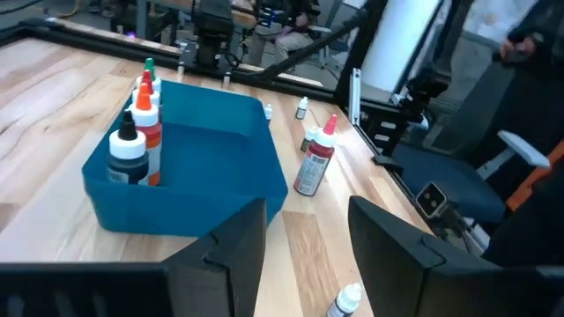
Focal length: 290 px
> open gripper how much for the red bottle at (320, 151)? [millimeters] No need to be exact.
34 millimeters
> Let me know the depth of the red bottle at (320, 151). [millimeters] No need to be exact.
373 millimeters
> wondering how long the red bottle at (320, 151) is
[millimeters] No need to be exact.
119 millimeters
